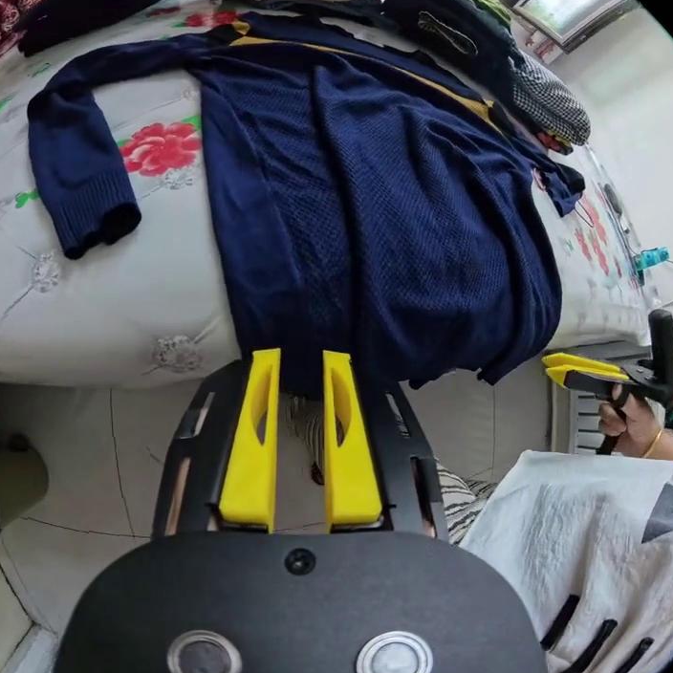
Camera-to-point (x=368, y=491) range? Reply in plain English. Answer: Around 6.5 centimeters.
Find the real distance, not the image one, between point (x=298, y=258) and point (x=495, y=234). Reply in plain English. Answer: Best guess: 22.9 centimeters.
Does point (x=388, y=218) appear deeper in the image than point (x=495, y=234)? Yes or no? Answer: No.
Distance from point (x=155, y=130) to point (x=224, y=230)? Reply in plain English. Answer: They're about 15.3 centimeters apart.
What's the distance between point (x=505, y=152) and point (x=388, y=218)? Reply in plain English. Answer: Just about 32.7 centimeters.
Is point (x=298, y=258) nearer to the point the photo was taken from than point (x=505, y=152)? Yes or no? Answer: Yes.
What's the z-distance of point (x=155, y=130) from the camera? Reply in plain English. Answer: Roughly 17.3 centimeters from the viewpoint.
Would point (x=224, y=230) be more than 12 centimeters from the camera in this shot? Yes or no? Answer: Yes.
